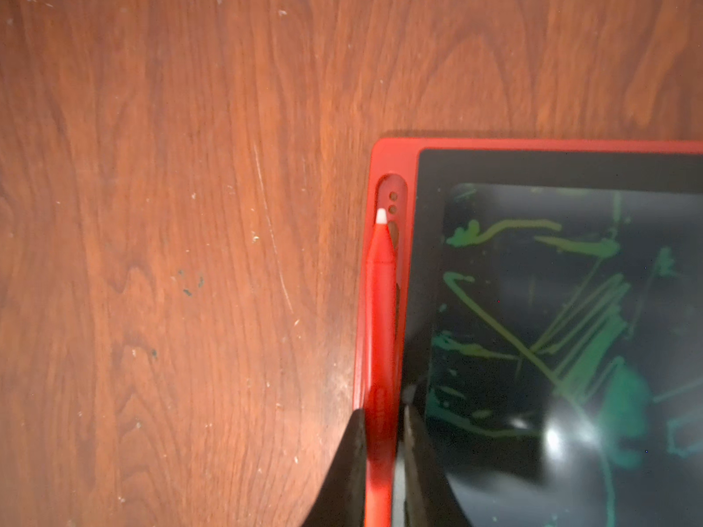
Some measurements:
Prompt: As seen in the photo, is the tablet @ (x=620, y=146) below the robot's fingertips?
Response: No

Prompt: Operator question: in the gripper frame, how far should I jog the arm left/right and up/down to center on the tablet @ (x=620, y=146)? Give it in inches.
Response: Right 2.4 inches and up 3.1 inches

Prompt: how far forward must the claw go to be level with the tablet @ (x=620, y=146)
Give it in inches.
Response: 0.8 inches

